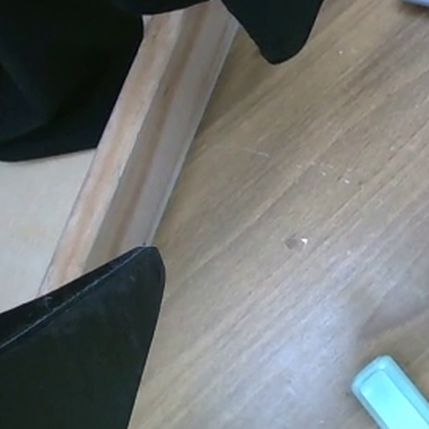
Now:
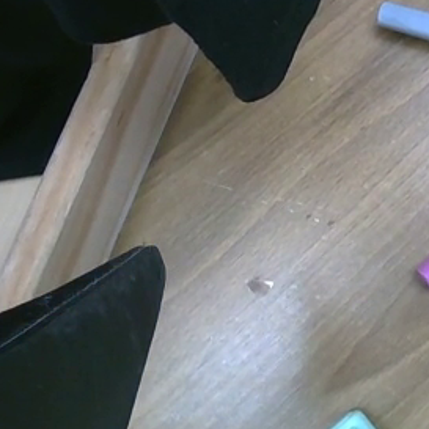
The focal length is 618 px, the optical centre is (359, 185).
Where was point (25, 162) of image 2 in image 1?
[87, 135]
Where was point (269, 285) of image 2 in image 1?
[304, 241]
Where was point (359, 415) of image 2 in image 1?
[388, 360]
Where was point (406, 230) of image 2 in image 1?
out of view
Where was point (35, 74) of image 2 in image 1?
[93, 54]
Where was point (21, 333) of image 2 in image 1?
on the gripper
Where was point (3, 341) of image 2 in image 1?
on the gripper
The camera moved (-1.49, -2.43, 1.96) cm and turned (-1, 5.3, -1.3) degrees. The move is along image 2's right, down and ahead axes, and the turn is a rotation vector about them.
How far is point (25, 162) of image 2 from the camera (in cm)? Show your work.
In image 1: (87, 135)
Lens distortion: small
Without the rotation = (87, 135) rotated by (1, -5.3, 1.3) degrees = (17, 114)
Parallax in y = 114 - 162 = -48 px
Pixels from centre = 114 - 185 = -71 px
Depth = (focal length * move down - pixels from centre * move ahead) / parallax = (618 * (-2.43) - (-71) * 1.96) / (-48) = (-1501.74 - (-139.16)) / (-48) = -1362.58 / (-48) = 28.4 cm
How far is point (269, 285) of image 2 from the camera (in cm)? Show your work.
In image 1: (304, 241)
Lens distortion: small
Without the rotation = (304, 241) rotated by (1, -5.3, 1.3) degrees = (245, 229)
Parallax in y = 229 - 285 = -56 px
Pixels from centre = 229 - 185 = 44 px
Depth = (focal length * move down - pixels from centre * move ahead) / parallax = (618 * (-2.43) - 44 * 1.96) / (-56) = (-1501.74 - 86.24) / (-56) = -1587.98 / (-56) = 28.4 cm
